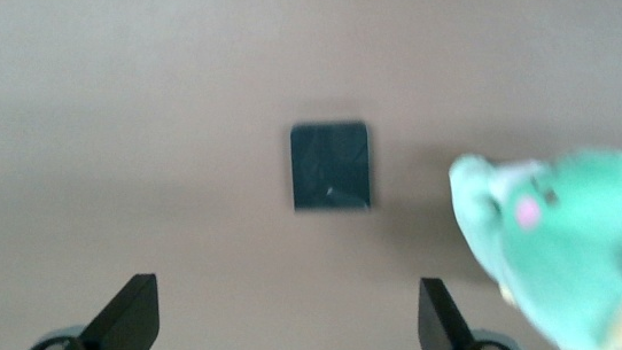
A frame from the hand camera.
Horizontally, the plush near (577, 234) is offset from the gripper to the right.
Looking down the gripper's axis, the fingertips are behind the plush near (577, 234) by 8.6 cm.
